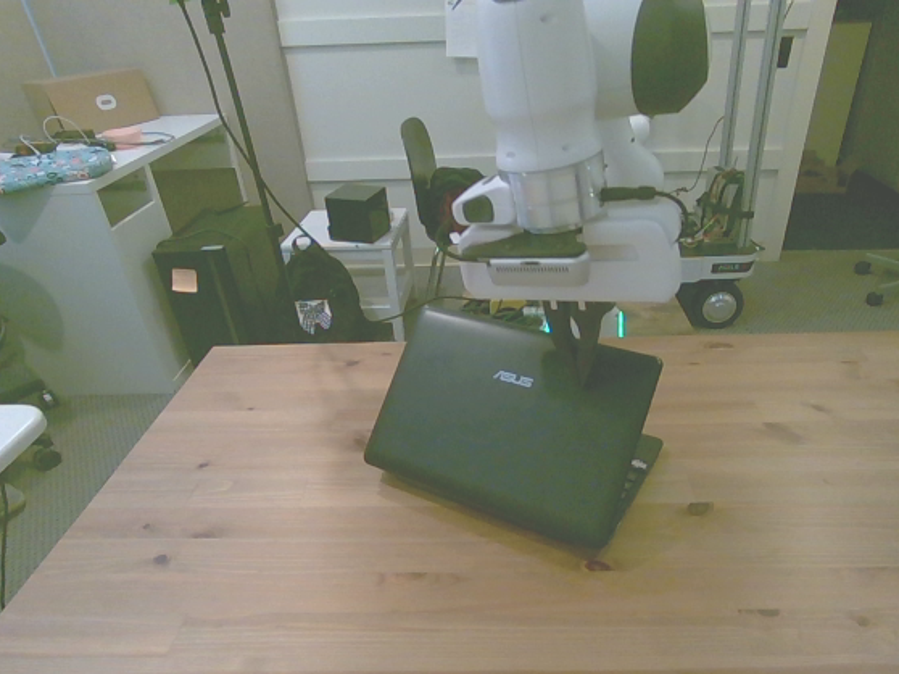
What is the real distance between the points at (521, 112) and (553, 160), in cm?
4.1
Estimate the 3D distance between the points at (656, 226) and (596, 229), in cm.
4.7
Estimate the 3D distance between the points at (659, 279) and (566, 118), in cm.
14.6
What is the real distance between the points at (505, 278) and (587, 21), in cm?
21.0
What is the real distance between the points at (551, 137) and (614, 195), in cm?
7.2
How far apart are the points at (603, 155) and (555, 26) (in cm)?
10.2
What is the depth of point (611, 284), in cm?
52.8
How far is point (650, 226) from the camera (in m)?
0.49
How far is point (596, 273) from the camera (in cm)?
52.8
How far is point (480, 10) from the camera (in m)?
0.44
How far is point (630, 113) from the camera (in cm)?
53.5
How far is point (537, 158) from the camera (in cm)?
46.7
